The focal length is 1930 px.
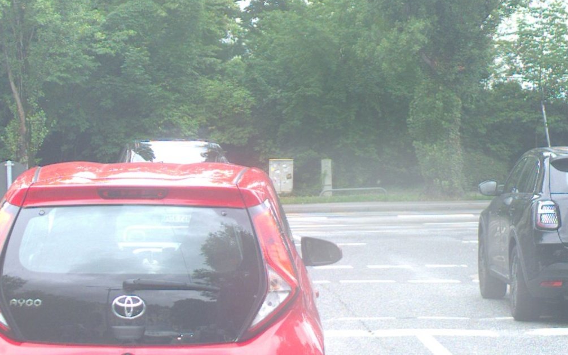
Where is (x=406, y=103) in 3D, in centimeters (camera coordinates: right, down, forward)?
(369, -223, 5825)

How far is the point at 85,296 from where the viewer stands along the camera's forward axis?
7.59 metres

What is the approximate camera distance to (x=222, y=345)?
24.6 feet

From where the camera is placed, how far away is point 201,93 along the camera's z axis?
5863 centimetres

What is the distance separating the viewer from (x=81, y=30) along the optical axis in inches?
2002

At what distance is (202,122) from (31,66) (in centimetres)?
779

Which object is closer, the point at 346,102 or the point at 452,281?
the point at 452,281

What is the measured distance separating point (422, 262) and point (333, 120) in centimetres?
3386

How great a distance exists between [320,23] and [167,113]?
6854 millimetres

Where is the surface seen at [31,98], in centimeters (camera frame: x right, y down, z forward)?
(-749, -233, 5731)

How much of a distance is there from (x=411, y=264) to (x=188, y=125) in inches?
1337

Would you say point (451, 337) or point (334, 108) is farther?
point (334, 108)

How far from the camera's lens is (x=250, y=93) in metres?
59.8

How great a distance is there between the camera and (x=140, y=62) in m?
57.6

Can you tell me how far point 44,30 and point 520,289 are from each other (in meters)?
34.6

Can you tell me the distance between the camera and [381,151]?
5851cm

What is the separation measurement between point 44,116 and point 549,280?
37188 mm

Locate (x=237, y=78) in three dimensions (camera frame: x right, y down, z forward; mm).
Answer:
(-1454, -3095, 60484)

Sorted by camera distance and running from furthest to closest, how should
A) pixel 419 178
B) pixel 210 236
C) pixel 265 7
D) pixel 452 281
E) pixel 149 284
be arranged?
pixel 265 7, pixel 419 178, pixel 452 281, pixel 149 284, pixel 210 236

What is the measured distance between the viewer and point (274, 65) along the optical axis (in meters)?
59.6

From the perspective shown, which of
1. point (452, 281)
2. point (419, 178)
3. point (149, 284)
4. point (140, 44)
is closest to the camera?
point (149, 284)

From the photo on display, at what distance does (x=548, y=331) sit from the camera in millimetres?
16039

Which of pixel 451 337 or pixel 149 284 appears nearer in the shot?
pixel 149 284
